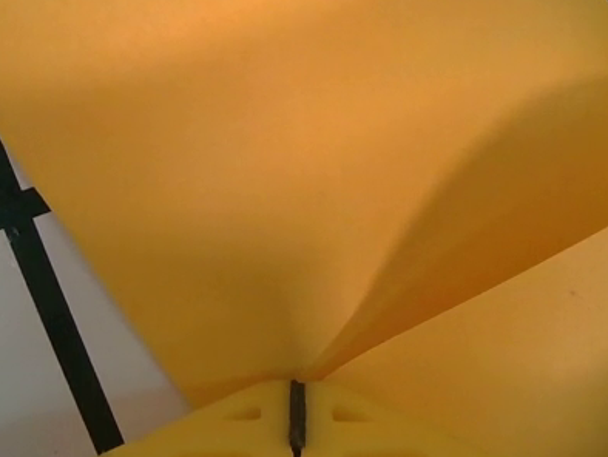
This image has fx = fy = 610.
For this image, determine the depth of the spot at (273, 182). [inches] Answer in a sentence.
From the viewpoint of this photo, the spot at (273, 182) is 3.6 in away.
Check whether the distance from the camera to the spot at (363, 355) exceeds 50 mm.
Yes.
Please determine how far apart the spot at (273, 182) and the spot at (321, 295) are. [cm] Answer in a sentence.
The vector from the spot at (273, 182) to the spot at (321, 295) has a length of 1.9 cm.
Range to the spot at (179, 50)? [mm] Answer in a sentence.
The distance between the lens and the spot at (179, 50) is 87 mm.
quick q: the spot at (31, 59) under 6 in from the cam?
Yes.
